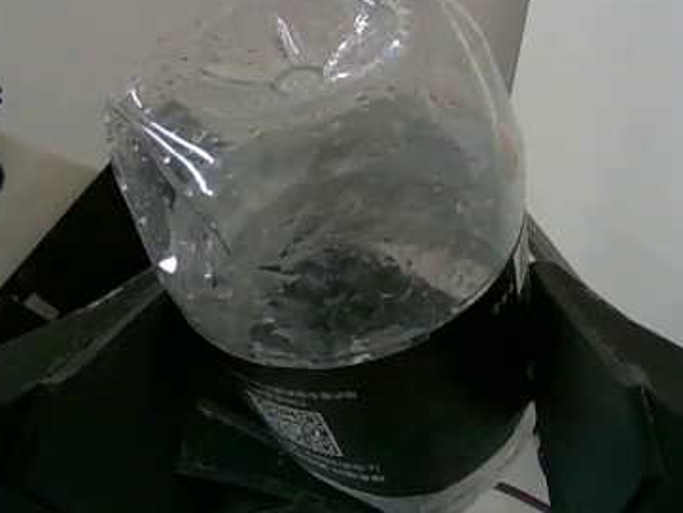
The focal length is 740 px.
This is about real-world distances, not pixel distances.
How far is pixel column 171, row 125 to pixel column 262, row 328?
0.031 m.

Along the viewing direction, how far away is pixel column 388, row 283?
0.104 m.

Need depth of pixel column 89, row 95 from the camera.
0.681 m.

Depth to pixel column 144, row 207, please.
0.109 m.

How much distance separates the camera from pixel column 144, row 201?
0.108 m.

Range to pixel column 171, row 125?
0.102 m.

